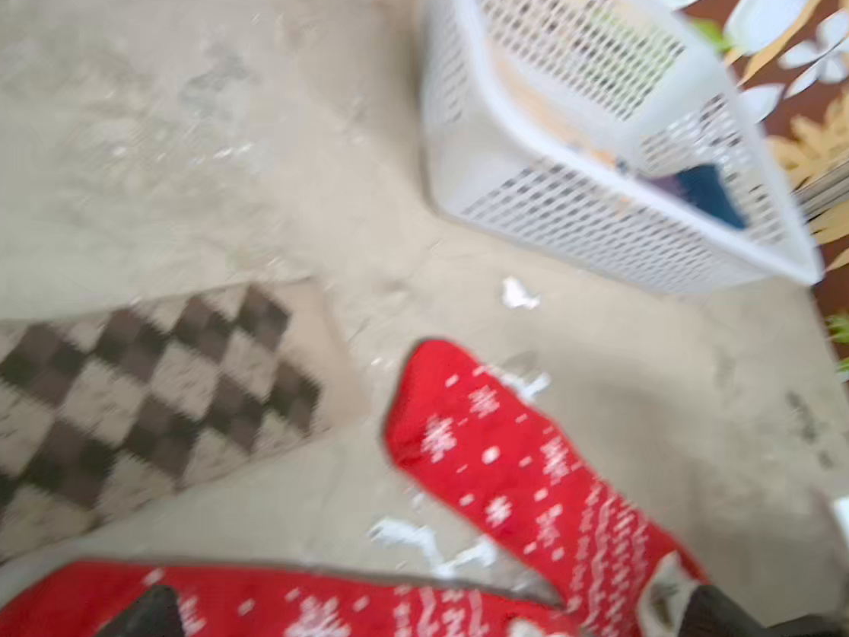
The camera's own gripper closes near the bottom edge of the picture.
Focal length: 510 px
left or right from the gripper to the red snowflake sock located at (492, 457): right
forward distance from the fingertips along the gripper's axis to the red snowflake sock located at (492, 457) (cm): 15.7
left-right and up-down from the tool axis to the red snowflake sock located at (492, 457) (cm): right: 2.9 / down: 9.7
